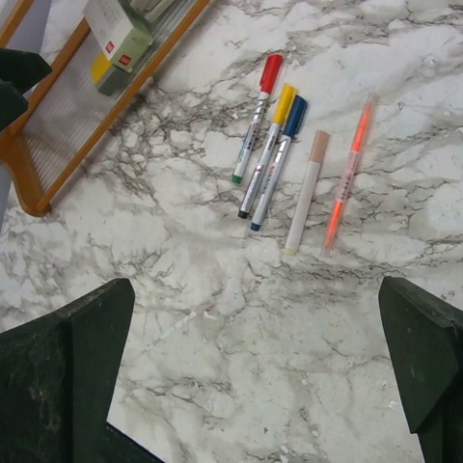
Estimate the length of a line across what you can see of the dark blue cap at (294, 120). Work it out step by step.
True size ≈ 3.9 cm
Edges: (289, 135), (302, 97)
Size in pixels = √((302 − 289)² + (135 − 97)²) = 40 px
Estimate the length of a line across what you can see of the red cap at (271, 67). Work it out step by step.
True size ≈ 4.0 cm
Edges: (264, 90), (276, 54)
Size in pixels = √((276 − 264)² + (90 − 54)²) = 38 px
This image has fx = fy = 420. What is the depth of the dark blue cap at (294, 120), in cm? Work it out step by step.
Distance = focal length × true size ÷ size in pixels = 420 × 3.9 ÷ 40 = 41.0 cm
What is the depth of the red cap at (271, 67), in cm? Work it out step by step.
Distance = focal length × true size ÷ size in pixels = 420 × 4.0 ÷ 38 = 44.2 cm
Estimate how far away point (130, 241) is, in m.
0.54
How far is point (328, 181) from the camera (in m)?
0.40
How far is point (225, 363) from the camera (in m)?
0.44
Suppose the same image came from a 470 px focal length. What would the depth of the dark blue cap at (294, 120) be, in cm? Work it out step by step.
Distance = focal length × true size ÷ size in pixels = 470 × 3.9 ÷ 40 = 45.8 cm
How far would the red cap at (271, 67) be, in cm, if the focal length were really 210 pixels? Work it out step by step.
Distance = focal length × true size ÷ size in pixels = 210 × 4.0 ÷ 38 = 22.1 cm
